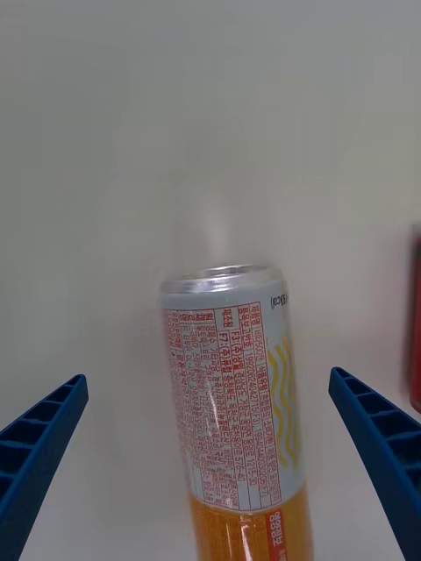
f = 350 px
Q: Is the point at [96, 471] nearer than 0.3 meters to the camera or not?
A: Yes
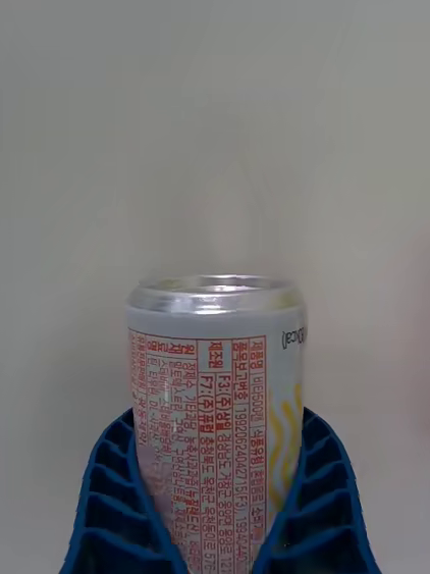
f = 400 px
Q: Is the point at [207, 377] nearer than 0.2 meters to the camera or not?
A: Yes
